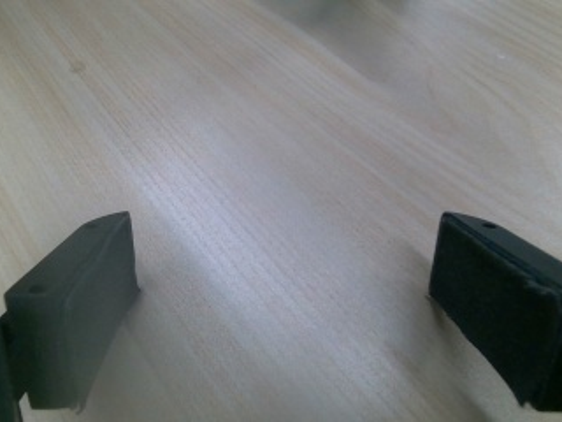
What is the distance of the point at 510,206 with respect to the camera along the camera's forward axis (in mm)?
120

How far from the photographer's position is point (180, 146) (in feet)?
0.408

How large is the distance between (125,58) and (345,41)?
0.086 meters

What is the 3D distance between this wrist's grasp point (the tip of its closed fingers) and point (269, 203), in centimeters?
1.0

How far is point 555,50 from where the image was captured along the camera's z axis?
155 millimetres

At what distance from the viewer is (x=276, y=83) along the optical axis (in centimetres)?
14.0

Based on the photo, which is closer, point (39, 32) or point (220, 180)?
point (220, 180)

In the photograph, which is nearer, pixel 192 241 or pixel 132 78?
pixel 192 241

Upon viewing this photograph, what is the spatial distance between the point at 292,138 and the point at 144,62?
0.066m

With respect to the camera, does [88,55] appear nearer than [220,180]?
No

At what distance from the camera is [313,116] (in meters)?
0.133

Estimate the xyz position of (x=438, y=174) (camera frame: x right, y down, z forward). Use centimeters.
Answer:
(4.9, -1.1, 12.4)

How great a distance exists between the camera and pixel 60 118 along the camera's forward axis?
12.7 cm

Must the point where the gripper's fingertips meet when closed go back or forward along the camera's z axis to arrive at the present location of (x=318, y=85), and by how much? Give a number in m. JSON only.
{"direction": "forward", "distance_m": 0.028}

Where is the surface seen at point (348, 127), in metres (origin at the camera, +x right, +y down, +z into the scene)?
(0.023, -0.028, 0.132)

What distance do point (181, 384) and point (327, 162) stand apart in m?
0.077

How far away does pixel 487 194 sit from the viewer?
122 millimetres

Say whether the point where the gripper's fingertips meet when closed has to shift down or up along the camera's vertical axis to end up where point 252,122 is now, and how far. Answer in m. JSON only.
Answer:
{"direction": "up", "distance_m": 0.037}

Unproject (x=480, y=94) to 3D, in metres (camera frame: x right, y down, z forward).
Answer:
(0.071, -0.042, 0.142)

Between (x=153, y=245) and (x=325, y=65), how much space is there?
9.2 centimetres

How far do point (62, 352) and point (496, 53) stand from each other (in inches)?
6.78

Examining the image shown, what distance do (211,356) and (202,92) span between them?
90 millimetres

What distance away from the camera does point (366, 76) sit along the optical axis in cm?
14.4

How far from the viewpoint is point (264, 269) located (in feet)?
0.348

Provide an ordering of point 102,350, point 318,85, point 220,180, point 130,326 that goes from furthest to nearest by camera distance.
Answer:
1. point 318,85
2. point 220,180
3. point 130,326
4. point 102,350

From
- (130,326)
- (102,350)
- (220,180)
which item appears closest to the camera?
(102,350)

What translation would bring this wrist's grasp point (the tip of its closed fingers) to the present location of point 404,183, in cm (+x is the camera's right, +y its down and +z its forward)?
(3.9, -1.5, 1.0)
